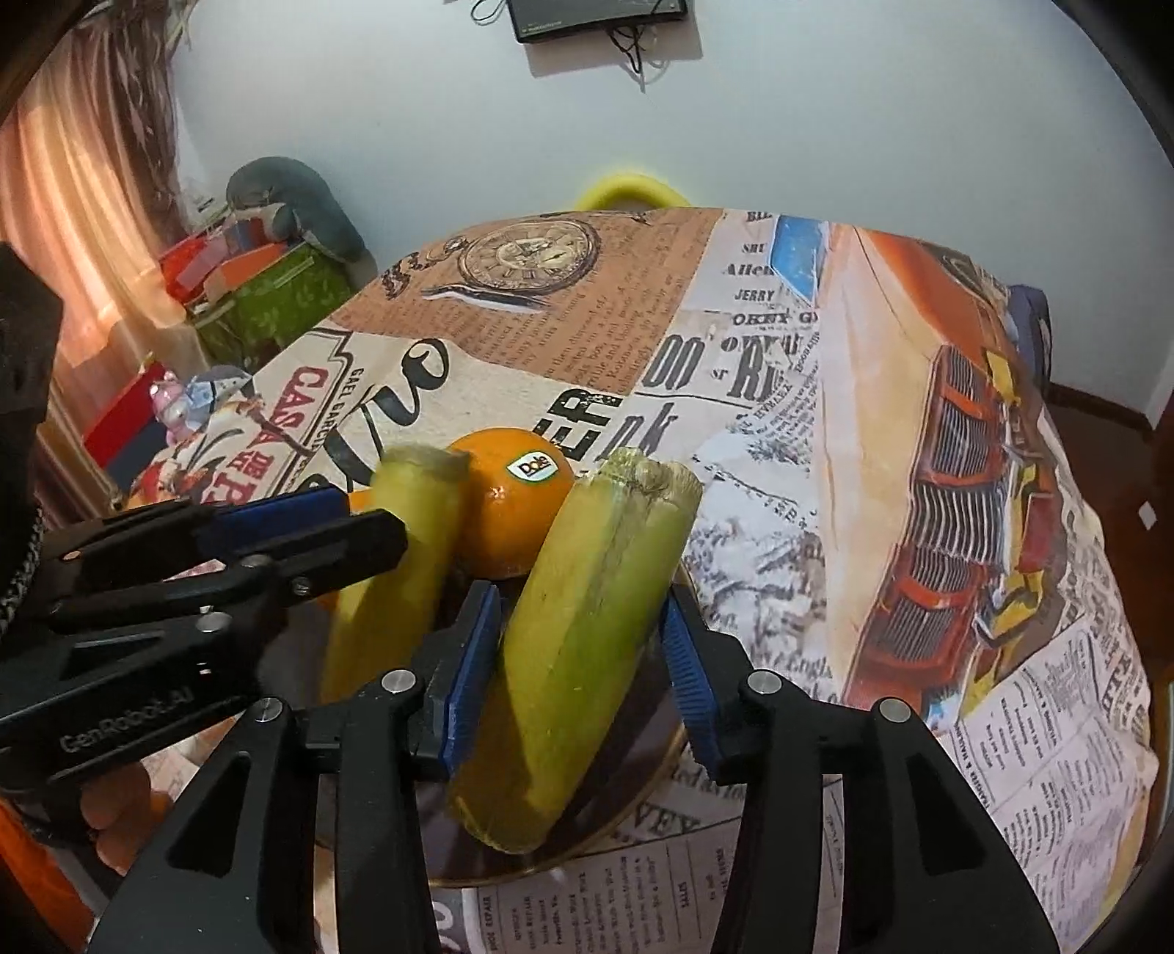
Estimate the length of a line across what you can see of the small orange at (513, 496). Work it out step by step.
Physical size ≈ 6.1 cm
Endpoints: (509, 427), (519, 575)
Apparent size = √((519 − 509)² + (575 − 427)²) = 148 px
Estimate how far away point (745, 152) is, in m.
0.79
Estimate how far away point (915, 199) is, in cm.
68.9
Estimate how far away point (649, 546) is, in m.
0.10
